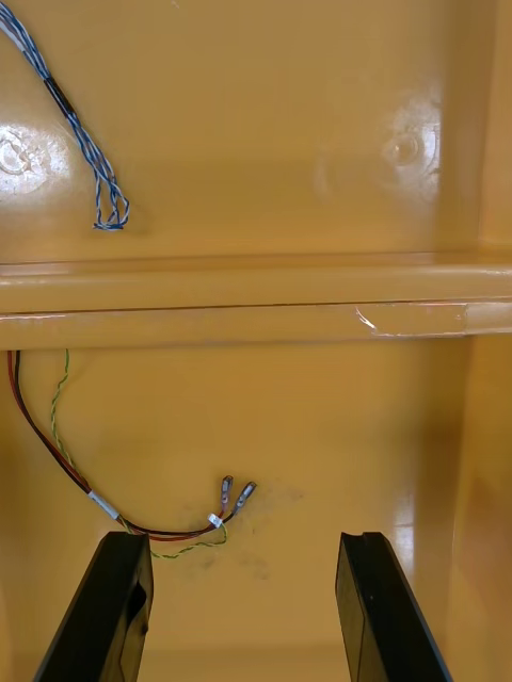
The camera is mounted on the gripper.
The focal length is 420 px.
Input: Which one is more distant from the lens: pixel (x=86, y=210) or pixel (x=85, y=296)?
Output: pixel (x=86, y=210)
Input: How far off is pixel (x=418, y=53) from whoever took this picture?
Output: 21.7 cm
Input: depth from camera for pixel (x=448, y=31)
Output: 21.5 cm
